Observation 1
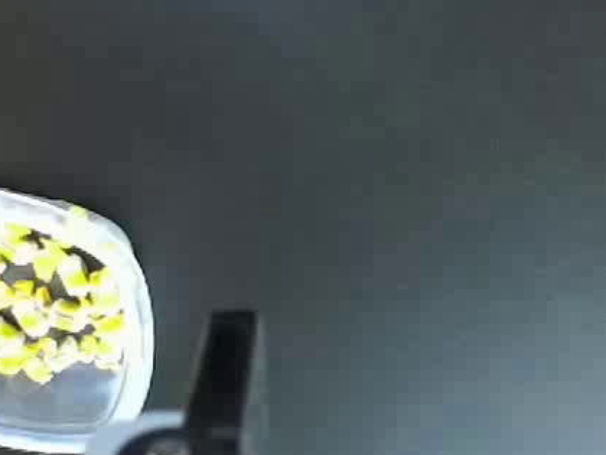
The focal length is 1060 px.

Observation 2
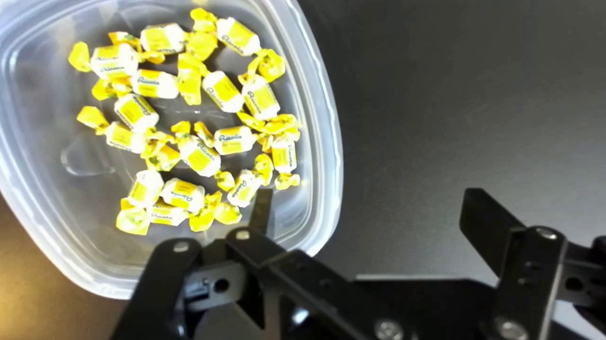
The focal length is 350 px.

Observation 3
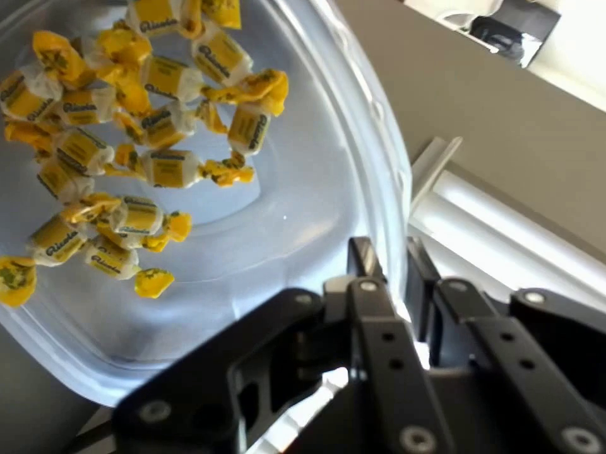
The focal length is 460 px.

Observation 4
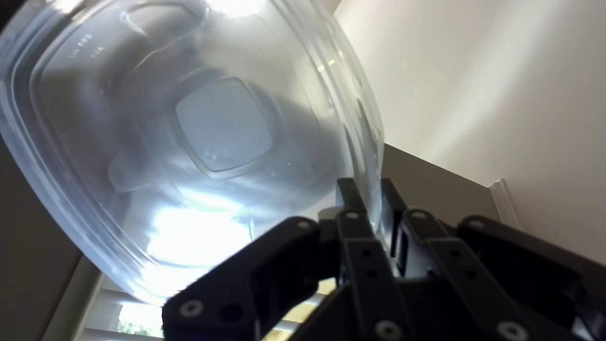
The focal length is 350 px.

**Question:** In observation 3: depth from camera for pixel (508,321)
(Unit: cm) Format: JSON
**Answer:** {"result_cm": 10.3}

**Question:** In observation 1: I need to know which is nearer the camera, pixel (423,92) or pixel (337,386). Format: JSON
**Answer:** {"result": "pixel (423,92)"}

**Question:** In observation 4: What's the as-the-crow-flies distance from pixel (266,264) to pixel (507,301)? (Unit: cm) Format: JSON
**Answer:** {"result_cm": 6.1}

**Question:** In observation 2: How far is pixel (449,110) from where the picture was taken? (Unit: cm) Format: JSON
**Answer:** {"result_cm": 23.7}

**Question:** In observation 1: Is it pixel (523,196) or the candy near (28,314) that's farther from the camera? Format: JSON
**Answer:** {"result": "candy near (28,314)"}

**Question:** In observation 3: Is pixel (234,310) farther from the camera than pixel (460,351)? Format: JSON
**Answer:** {"result": true}

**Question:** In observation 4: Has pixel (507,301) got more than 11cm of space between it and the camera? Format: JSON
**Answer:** {"result": false}

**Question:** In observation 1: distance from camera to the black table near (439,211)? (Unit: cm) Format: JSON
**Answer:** {"result_cm": 60.8}

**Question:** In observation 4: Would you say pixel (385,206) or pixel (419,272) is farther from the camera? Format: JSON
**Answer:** {"result": "pixel (385,206)"}

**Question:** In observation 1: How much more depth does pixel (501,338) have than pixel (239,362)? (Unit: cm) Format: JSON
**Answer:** {"result_cm": 50.4}

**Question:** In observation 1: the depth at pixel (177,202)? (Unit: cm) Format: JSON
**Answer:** {"result_cm": 63.8}

